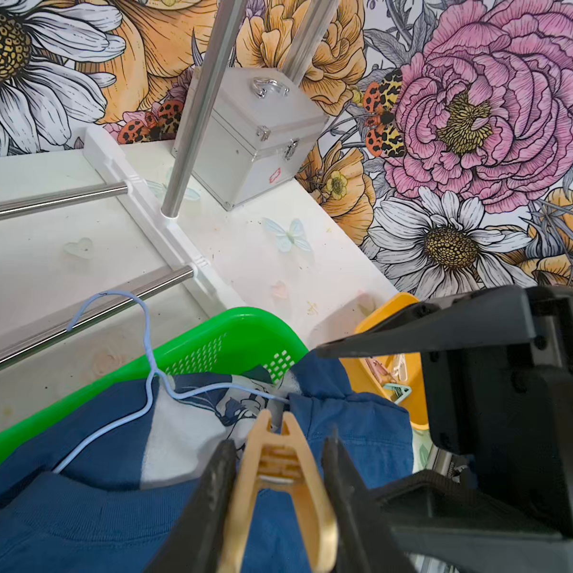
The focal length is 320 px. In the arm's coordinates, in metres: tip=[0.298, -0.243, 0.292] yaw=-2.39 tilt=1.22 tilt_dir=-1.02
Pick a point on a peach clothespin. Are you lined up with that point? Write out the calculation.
Peach clothespin: at (280, 475)
Going straight down, the gripper lands at: (283, 459)
Gap right in the image ≈ -0.003 m
Gap up in the image ≈ -0.004 m
Image right, in the arm's axes = (cos(yaw), sin(yaw)) = (cos(-2.39), sin(-2.39)) = (-0.731, -0.683)
Image up, in the arm's axes = (-sin(yaw), cos(yaw)) = (0.683, -0.731)
Move = gap right × image right + gap up × image up = -0.003 × (-0.731, -0.683) + (-0.004) × (0.683, -0.731) = (-0.001, 0.005) m
Target = tip + move = (0.298, -0.243) + (-0.001, 0.005) = (0.297, -0.238) m
Distance to move = √((-0.001)² + 0.005²) = 0.005 m
Lined up (within 0.02 m)? 0.005 < 0.02, so yes
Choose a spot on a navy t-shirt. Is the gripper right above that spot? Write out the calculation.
Navy t-shirt: at (42, 526)
Going straight down, the gripper lands at: (283, 459)
Gap right in the image ≈ -0.063 m
Gap up in the image ≈ -0.006 m
Image right, in the arm's axes = (cos(yaw), sin(yaw)) = (cos(-2.39), sin(-2.39)) = (-0.731, -0.683)
Image up, in the arm's axes = (-sin(yaw), cos(yaw)) = (0.683, -0.731)
Move = gap right × image right + gap up × image up = -0.063 × (-0.731, -0.683) + (-0.006) × (0.683, -0.731) = (0.042, 0.047) m
Target = tip + move = (0.298, -0.243) + (0.042, 0.047) = (0.340, -0.196) m
Distance to move = √(0.042² + 0.047²) = 0.063 m
Lined up (within 0.02 m)? 0.063 ≥ 0.02, so no
